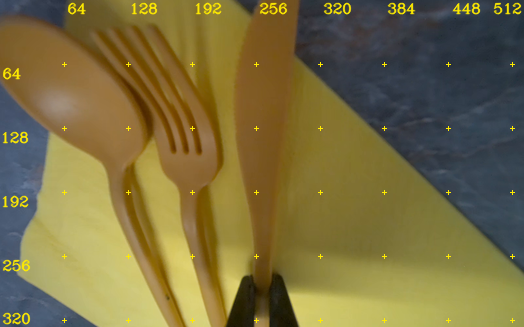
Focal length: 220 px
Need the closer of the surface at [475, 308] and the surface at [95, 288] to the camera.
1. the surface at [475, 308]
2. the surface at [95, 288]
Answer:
1
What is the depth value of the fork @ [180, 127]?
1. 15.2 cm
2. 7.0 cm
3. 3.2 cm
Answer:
2
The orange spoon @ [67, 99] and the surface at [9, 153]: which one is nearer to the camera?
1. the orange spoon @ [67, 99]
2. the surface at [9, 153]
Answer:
1
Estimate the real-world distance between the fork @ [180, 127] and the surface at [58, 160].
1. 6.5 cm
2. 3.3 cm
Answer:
1
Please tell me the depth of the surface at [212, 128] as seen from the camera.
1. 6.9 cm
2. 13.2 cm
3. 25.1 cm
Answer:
1
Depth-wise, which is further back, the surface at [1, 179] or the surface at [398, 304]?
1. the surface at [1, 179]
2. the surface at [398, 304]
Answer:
1
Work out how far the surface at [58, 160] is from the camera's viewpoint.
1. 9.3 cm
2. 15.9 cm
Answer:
1
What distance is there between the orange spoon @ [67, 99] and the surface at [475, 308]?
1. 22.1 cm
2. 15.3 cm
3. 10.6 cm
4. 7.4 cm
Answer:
2
